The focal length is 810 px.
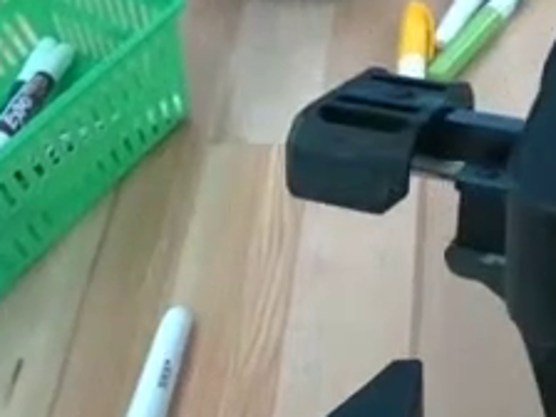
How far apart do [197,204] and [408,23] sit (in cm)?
12.1

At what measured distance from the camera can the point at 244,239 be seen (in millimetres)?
313

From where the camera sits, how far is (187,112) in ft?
1.17

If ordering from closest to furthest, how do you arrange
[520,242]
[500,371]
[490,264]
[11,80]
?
[520,242]
[490,264]
[500,371]
[11,80]

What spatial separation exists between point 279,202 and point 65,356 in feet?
0.31

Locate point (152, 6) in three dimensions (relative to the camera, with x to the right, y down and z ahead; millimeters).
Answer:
(-46, -78, 334)

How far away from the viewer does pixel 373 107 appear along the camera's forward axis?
205 millimetres

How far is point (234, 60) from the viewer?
1.240 feet

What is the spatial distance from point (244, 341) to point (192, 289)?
0.104ft

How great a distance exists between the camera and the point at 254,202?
1.060ft

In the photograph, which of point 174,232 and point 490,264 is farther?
point 174,232

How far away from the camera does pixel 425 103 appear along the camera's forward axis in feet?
0.68

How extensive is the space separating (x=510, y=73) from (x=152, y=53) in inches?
5.65

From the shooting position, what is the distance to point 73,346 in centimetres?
30.1

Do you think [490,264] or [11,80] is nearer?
[490,264]

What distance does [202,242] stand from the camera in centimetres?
31.7

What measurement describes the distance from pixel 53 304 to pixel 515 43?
215mm

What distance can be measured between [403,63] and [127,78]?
11.0 centimetres

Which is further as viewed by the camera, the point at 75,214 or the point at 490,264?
the point at 75,214

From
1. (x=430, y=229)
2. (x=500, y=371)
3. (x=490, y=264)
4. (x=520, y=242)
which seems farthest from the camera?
(x=430, y=229)

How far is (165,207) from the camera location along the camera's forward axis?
332 mm

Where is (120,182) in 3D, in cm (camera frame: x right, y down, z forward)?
(-6.1, -1.0, 34.7)

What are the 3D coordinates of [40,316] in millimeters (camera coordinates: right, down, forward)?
(-83, 40, 313)
